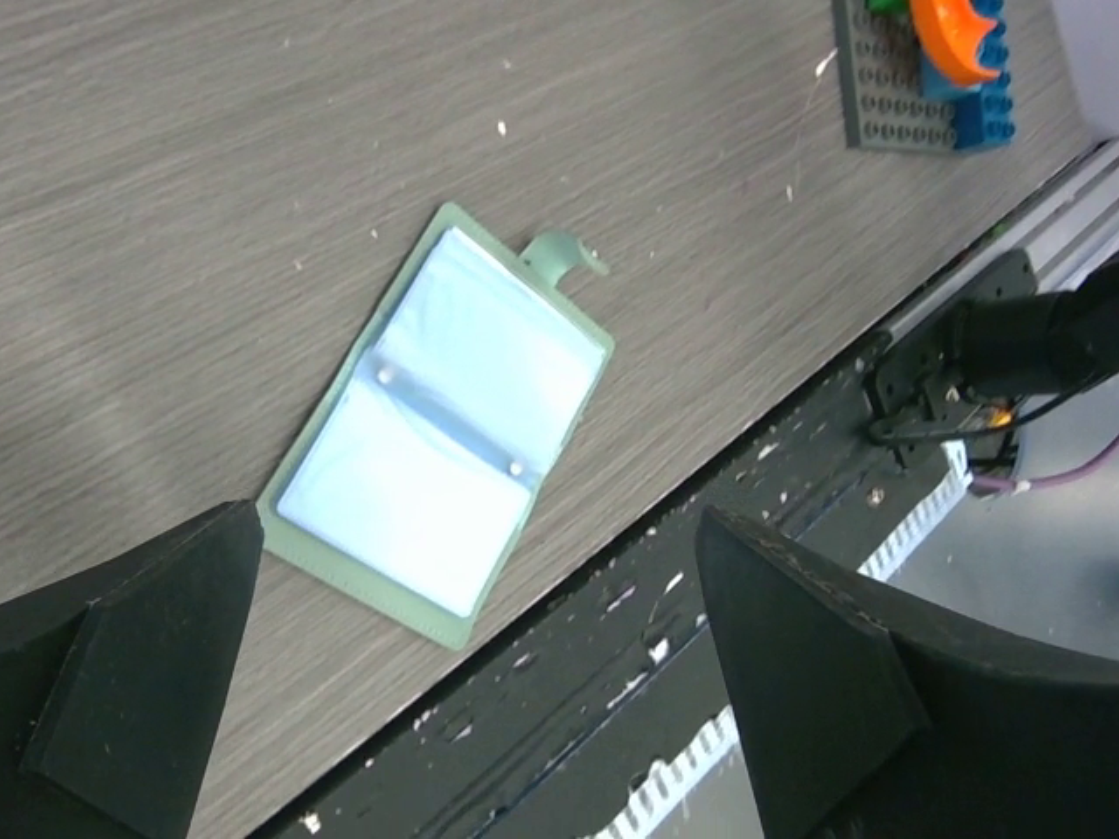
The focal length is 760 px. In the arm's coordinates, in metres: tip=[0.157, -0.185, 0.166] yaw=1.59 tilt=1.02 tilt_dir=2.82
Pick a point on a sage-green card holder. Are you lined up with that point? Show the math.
Sage-green card holder: pixel (404, 485)
Going straight down, the gripper lands at: (288, 491)
Gap right in the picture ≈ 0.046 m
Gap up in the picture ≈ 0.002 m
Picture right, in the arm's axes = (cos(yaw), sin(yaw)) = (cos(1.59), sin(1.59)) = (-0.019, 1.000)
Picture up, in the arm's axes = (-sin(yaw), cos(yaw)) = (-1.000, -0.019)
Move = gap right × picture right + gap up × picture up = 0.046 × (-0.019, 1.000) + 0.002 × (-1.000, -0.019) = (-0.003, 0.046) m
Goal = tip + move = (0.157, -0.185) + (-0.003, 0.046) = (0.154, -0.139) m
Length of the move = √((-0.003)² + 0.046²) = 0.046 m
Lined up (within 0.02 m)? 0.046 ≥ 0.02, so no
